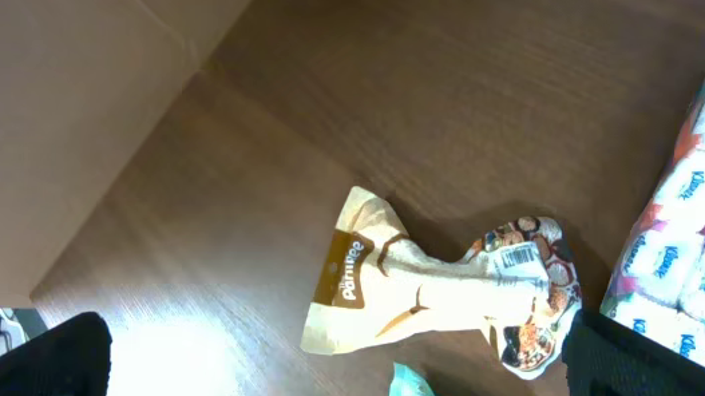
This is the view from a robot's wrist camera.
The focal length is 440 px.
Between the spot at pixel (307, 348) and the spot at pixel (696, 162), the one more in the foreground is the spot at pixel (696, 162).
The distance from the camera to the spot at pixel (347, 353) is 0.404 m.
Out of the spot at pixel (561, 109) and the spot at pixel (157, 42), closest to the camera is the spot at pixel (561, 109).
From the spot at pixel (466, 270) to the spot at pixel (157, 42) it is 0.437 m.
